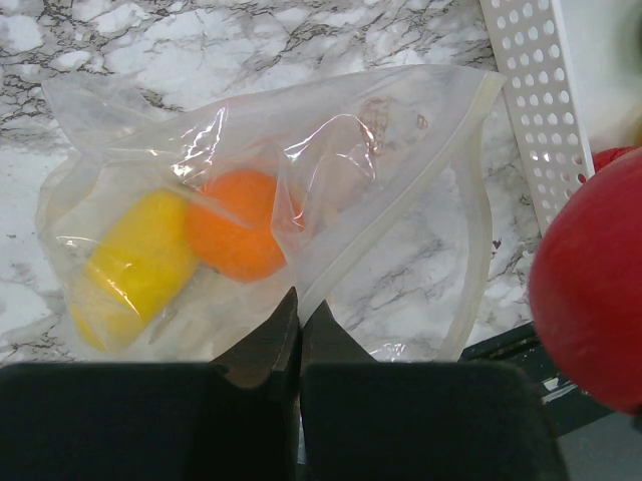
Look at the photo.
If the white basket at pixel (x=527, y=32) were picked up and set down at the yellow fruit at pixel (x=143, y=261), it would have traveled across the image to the left.
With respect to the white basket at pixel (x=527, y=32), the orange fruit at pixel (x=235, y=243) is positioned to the left in the frame.
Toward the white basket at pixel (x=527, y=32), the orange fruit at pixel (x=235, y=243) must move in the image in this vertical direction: up.
